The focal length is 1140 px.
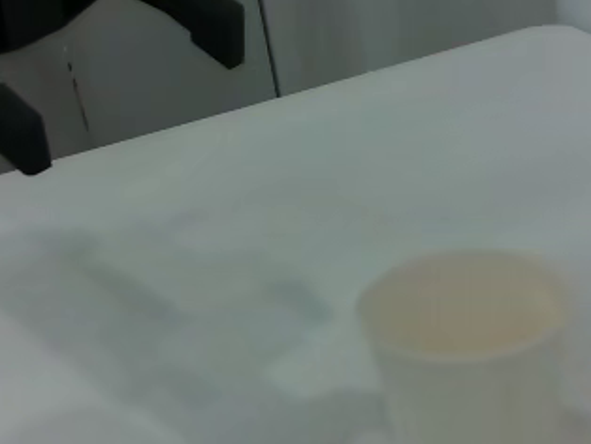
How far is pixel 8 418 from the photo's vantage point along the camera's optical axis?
0.505m

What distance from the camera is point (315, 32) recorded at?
1.410 m

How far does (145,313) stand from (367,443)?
6.39 inches

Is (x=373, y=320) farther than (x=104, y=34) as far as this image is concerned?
No

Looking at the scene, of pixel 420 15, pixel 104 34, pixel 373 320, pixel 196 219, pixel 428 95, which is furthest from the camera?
pixel 104 34

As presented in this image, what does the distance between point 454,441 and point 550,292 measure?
0.062m

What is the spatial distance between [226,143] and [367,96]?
0.108m

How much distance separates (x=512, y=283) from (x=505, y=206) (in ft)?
0.722

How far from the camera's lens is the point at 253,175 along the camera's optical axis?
0.700 meters

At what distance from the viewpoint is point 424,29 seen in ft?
3.913

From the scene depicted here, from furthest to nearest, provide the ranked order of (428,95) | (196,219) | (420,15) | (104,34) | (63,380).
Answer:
(104,34) → (420,15) → (428,95) → (196,219) → (63,380)

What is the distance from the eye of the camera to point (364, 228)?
61.9 centimetres

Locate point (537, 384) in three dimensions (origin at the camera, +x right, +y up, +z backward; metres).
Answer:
(0.080, -0.054, -0.372)

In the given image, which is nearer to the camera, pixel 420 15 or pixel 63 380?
pixel 63 380

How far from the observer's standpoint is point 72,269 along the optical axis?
2.040 feet

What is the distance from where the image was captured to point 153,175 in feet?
2.365

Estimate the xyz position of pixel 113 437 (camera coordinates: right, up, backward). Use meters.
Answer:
(-0.077, -0.092, -0.481)

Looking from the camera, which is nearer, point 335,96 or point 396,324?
point 396,324

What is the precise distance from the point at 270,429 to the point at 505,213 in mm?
208

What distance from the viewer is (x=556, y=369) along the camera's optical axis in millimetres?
380

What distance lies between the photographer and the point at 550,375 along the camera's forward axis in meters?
0.376

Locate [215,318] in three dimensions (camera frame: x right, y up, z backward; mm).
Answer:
(-39, -47, -556)

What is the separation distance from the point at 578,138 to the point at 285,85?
84.9 cm
